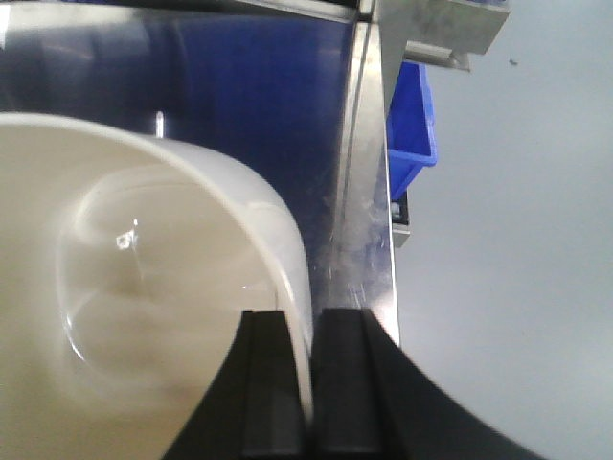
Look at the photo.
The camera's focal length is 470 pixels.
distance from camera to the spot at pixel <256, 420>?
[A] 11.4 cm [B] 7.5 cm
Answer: B
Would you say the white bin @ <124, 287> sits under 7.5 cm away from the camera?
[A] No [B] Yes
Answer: A
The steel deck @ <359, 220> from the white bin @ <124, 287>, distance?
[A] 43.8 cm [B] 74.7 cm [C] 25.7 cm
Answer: C
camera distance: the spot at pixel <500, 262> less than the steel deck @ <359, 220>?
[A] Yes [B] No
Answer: B
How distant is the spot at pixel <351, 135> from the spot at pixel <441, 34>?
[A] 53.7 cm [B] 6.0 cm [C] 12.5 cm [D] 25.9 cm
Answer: D
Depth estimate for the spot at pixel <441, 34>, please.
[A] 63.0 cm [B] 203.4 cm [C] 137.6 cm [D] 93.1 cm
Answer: A
